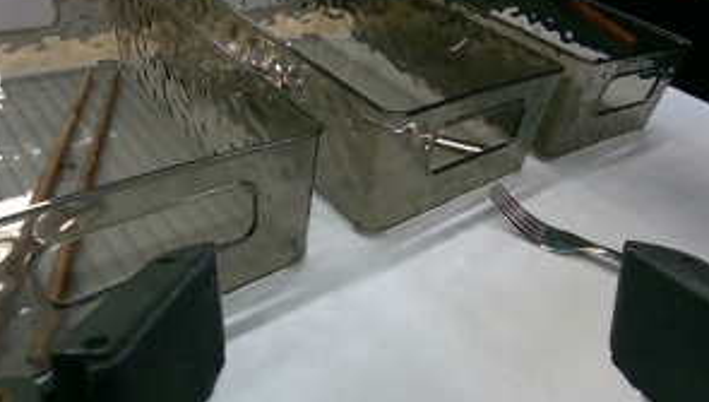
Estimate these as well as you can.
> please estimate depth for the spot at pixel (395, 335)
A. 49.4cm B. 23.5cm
B.
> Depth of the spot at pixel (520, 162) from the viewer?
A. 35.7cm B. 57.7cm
A.
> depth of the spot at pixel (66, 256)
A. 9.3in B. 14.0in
A.
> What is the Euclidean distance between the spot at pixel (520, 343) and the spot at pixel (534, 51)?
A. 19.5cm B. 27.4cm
A.
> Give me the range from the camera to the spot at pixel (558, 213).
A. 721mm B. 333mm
B.
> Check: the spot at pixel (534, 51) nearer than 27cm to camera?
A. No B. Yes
A.
